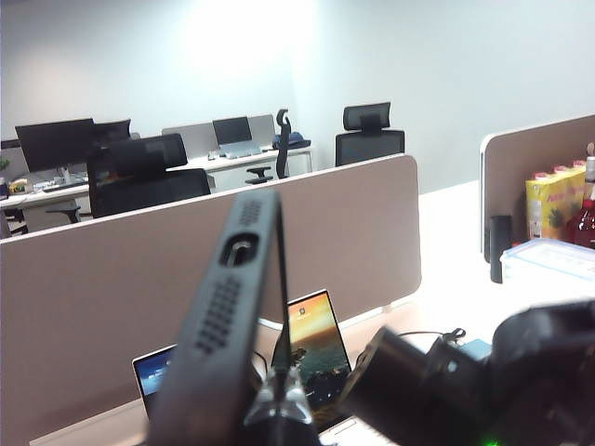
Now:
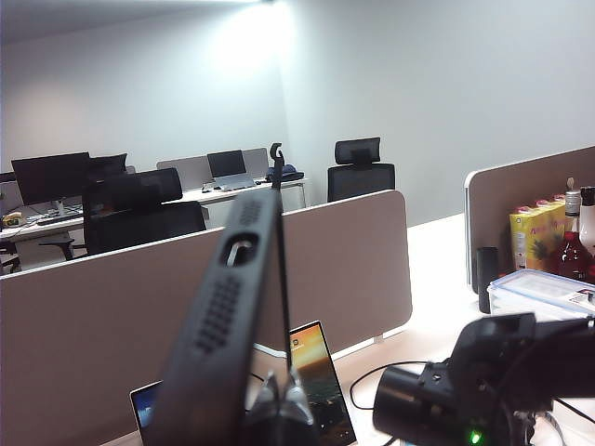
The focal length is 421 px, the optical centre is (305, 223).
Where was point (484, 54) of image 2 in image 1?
[502, 12]
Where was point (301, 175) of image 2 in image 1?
[308, 142]
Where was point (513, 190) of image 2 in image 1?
[531, 156]
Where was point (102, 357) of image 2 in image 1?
[105, 324]
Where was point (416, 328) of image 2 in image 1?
[426, 298]
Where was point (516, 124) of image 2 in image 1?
[533, 87]
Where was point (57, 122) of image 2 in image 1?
[60, 87]
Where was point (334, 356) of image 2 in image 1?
[341, 325]
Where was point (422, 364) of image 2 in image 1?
[431, 336]
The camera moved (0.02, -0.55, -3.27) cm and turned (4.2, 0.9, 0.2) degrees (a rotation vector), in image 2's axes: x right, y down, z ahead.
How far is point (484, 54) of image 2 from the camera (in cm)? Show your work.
In image 1: (502, 12)
Lens distortion: small
Without the rotation = (502, 12) rotated by (-4.2, -0.9, -0.2) degrees = (487, 50)
Disparity in y = 50 - 54 = -4 px, too small to triangulate
Depth by eye ≈ 251.7 cm
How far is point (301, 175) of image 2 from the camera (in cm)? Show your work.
In image 1: (308, 142)
Lens distortion: small
Without the rotation = (308, 142) rotated by (-4.2, -0.9, -0.2) degrees = (301, 174)
Disparity in y = 174 - 175 = -1 px, too small to triangulate
Depth by eye ≈ 472.4 cm
